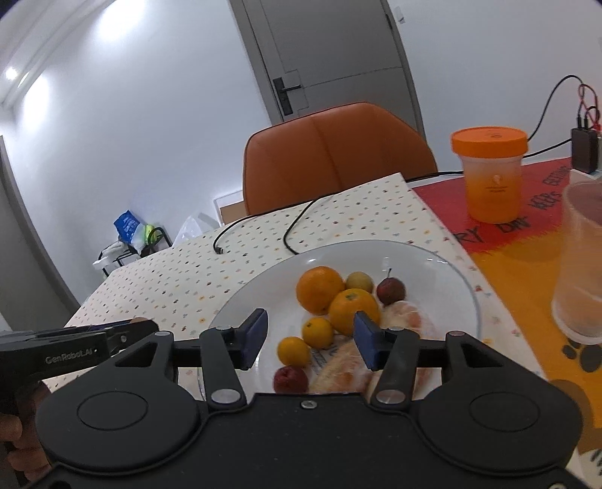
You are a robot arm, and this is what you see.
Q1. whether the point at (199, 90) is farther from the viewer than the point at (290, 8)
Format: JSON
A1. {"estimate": true}

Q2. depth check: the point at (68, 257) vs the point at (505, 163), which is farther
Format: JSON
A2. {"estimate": "point at (68, 257)"}

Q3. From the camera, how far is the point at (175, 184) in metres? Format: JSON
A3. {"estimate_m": 1.72}

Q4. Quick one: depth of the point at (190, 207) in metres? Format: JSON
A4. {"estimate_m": 1.80}

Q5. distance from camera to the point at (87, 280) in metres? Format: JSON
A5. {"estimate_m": 2.12}

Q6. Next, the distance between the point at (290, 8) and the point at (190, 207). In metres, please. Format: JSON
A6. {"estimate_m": 1.46}

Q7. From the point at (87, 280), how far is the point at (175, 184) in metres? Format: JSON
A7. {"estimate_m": 1.53}

